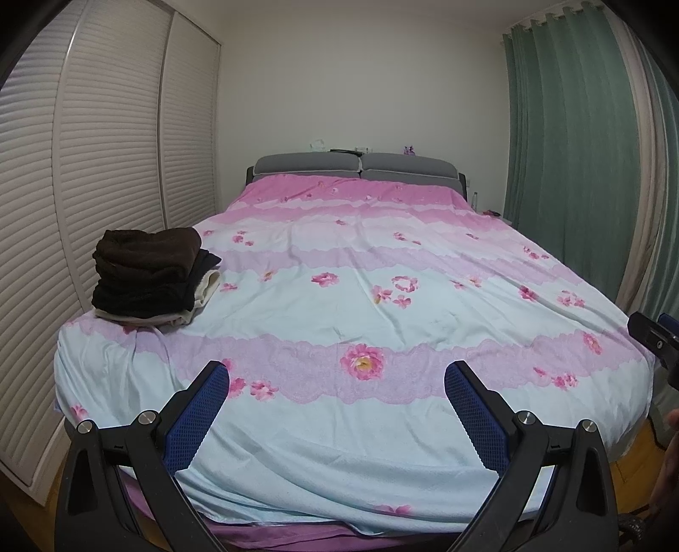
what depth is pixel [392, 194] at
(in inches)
about 62 inches
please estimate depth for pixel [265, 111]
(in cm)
about 197 centimetres
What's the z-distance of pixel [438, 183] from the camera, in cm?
about 193 centimetres
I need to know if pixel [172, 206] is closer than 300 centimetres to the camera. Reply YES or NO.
YES
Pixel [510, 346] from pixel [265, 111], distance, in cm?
about 255 centimetres
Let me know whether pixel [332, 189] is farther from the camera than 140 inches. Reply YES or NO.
NO
